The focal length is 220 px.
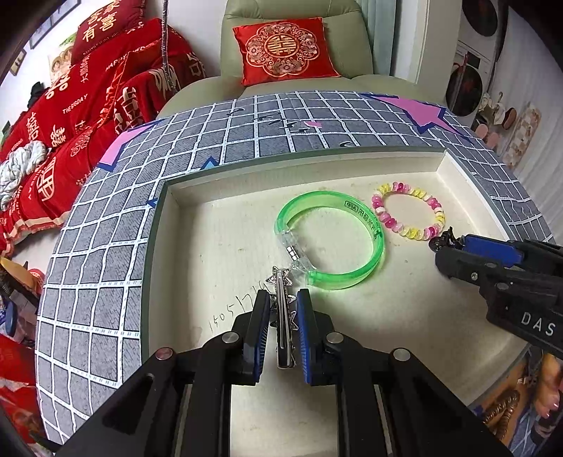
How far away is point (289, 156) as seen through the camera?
6.65 inches

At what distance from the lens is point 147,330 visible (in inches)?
3.81

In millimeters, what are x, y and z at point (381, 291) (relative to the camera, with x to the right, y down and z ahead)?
(66, 34, 133)

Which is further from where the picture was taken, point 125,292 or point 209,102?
point 209,102

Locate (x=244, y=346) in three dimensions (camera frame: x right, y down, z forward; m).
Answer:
(-0.014, 0.038, 0.070)

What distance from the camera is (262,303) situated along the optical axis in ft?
0.33

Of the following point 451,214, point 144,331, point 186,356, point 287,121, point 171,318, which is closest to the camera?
point 186,356

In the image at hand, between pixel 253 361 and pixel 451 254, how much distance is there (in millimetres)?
141

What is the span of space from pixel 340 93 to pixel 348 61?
0.73m

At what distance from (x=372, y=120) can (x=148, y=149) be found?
340mm

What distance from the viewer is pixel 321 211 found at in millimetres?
171

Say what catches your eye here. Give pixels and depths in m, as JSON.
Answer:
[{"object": "cream tray", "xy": [246, 225], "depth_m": 0.168}, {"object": "silver star-studded metal hair clip", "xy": [282, 316], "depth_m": 0.115}]

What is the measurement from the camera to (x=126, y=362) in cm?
11.0

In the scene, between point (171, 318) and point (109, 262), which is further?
point (109, 262)

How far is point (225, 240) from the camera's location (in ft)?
0.53

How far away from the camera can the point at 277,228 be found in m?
0.15

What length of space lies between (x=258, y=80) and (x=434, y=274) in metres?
0.92

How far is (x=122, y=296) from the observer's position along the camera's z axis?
0.458 feet
